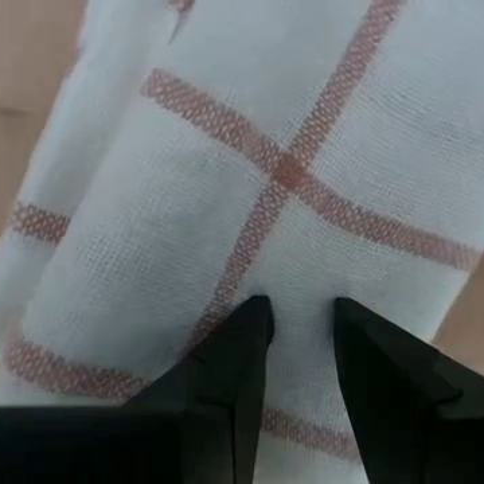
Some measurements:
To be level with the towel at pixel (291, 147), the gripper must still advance 0.01 m.
